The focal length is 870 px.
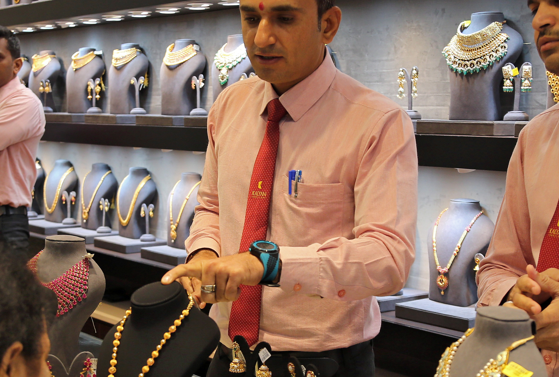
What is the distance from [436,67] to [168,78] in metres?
1.42

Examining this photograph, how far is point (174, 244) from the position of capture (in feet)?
13.8

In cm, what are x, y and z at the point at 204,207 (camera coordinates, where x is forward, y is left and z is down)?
(210, 18, 5)

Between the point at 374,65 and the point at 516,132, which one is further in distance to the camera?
the point at 374,65

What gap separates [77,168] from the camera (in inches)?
223

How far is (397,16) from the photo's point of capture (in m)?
3.46

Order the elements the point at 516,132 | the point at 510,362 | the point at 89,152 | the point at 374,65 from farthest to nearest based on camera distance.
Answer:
the point at 89,152 > the point at 374,65 > the point at 516,132 > the point at 510,362

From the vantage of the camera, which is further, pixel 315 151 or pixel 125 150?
pixel 125 150

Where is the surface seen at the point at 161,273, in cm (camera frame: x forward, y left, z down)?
(399, 54, 39)

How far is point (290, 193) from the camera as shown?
1834 millimetres

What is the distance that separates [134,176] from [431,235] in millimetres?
2072

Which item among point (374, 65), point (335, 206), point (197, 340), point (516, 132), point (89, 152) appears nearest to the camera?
point (197, 340)

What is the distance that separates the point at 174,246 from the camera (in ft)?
13.8

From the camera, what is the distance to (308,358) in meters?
1.78

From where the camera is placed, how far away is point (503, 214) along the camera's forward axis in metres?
1.78

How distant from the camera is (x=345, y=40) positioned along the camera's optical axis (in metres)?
3.69

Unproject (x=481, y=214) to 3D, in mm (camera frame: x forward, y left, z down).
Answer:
(2940, -678, 88)

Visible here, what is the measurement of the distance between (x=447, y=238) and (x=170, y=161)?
2.21m

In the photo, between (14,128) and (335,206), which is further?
(14,128)

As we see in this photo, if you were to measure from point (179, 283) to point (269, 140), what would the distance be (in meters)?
0.48

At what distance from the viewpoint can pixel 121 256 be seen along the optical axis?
14.0 feet

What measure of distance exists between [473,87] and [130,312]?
5.57 feet

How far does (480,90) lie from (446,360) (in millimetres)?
1731
